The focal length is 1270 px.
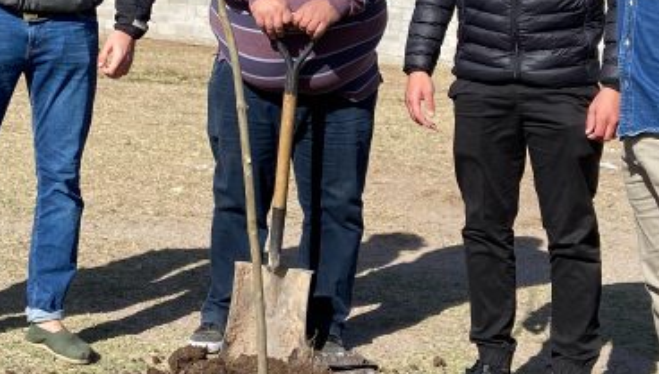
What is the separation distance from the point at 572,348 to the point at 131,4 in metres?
1.89

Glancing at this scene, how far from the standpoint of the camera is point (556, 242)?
4.12 metres

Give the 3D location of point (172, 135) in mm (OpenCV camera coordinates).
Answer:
(-1212, -401, 9761)

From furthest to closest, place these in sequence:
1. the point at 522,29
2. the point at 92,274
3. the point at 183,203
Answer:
the point at 183,203 > the point at 92,274 > the point at 522,29

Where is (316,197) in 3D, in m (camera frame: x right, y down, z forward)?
(-0.05, 0.04, 4.45)

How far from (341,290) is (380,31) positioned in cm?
91

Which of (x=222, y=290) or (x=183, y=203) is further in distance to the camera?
(x=183, y=203)

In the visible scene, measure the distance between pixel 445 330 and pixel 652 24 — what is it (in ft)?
6.68

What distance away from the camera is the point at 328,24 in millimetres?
3995

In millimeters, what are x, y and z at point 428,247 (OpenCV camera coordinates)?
(516, 316, 6659)

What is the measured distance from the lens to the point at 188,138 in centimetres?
967

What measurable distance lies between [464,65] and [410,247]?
8.62 ft

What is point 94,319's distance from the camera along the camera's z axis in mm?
4954

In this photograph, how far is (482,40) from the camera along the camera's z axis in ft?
13.3

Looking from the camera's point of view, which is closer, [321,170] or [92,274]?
[321,170]

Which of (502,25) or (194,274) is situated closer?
(502,25)

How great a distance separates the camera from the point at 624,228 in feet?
24.1

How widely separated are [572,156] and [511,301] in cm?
55

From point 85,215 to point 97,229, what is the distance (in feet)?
1.04

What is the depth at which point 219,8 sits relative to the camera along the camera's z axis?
349 cm

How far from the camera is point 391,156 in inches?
371

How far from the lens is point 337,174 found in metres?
4.37

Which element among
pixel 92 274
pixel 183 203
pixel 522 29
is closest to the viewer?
pixel 522 29
